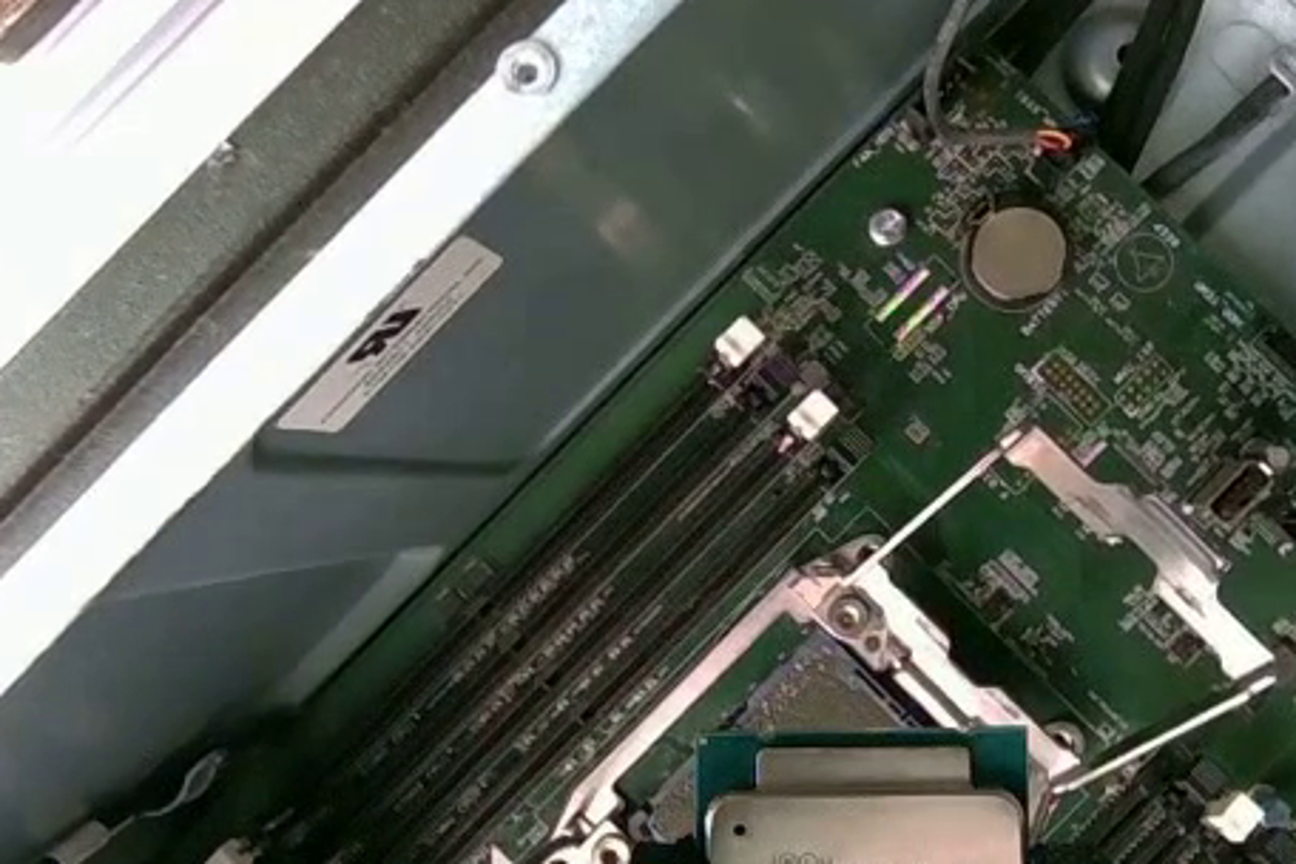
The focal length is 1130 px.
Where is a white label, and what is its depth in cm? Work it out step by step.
Location: (467, 265)
Endpoints: (304, 431), (481, 247)
Size in pixels = √((481 − 304)² + (431 − 247)²) = 255 px
True size ≈ 3.0 cm
Depth = focal length × true size / size in pixels = 1130 × 3.0 / 255 = 13.3 cm
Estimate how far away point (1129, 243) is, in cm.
23.9
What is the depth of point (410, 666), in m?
0.240
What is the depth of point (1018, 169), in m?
0.240
